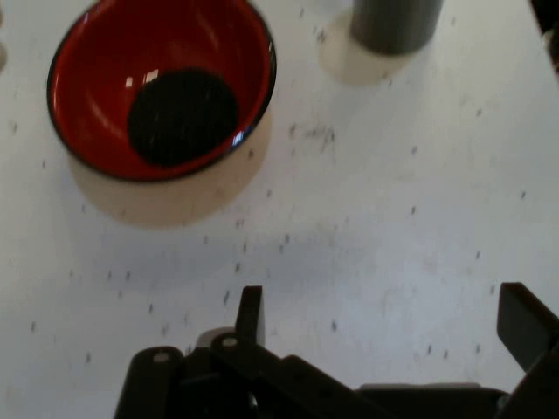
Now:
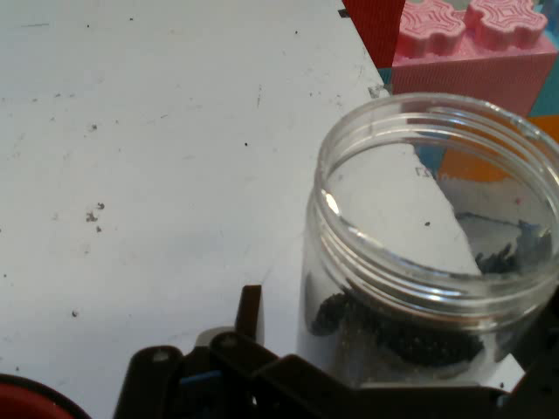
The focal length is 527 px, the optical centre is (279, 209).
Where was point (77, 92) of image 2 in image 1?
out of view
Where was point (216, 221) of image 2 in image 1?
out of view
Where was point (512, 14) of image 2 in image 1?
out of view
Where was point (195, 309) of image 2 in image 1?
out of view
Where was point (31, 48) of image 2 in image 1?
out of view
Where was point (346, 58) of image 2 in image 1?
out of view
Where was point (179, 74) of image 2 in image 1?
out of view
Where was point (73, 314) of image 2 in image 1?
out of view
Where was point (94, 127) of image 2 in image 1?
out of view
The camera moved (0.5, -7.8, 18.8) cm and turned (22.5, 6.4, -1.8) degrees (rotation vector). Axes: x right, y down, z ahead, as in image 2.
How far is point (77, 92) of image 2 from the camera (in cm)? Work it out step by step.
Match in image 1: out of view, so can't triangulate
Depth by eye: about 43.5 cm
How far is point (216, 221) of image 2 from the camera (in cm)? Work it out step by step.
Match in image 1: out of view, so can't triangulate
Depth by eye: about 34.5 cm
